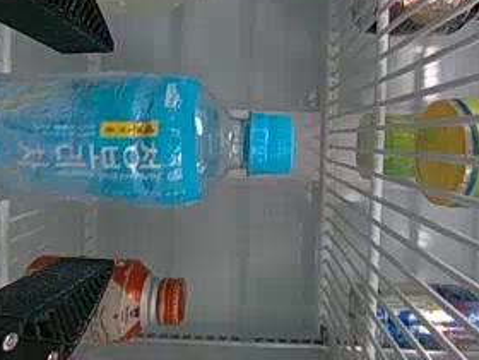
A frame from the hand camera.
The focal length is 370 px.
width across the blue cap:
2.2 centimetres
